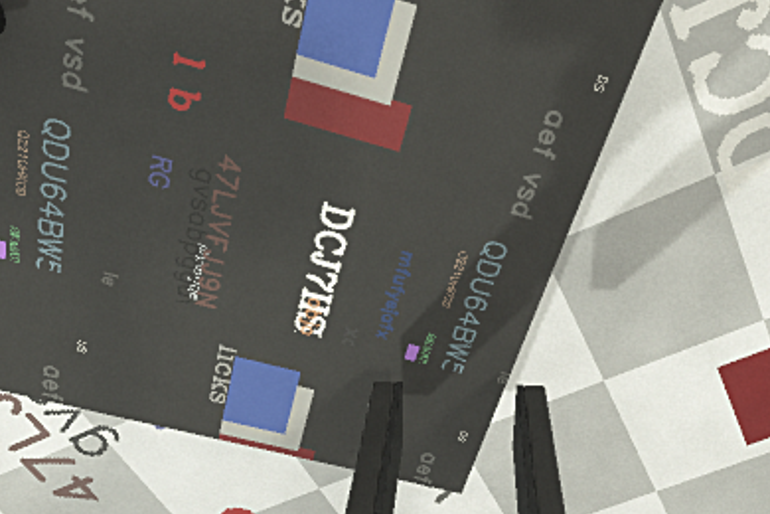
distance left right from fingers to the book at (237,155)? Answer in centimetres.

Left: 4.4 centimetres

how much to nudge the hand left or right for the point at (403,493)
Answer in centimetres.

Left: 1.8 centimetres

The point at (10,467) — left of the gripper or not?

Yes

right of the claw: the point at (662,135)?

Yes

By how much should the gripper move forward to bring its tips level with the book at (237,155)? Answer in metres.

Approx. 0.006 metres

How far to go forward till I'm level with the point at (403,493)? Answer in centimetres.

Approx. 3.9 centimetres

